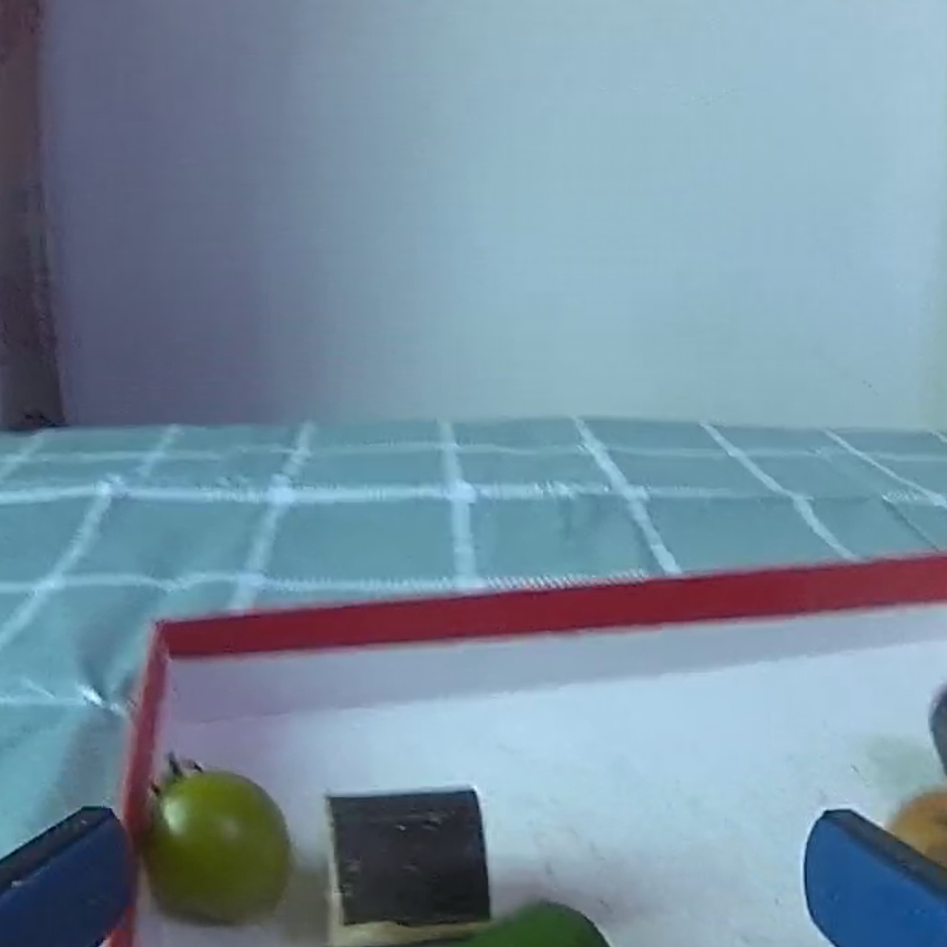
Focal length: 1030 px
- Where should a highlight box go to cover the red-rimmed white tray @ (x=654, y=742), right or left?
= right
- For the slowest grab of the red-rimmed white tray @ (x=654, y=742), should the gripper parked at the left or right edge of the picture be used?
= left
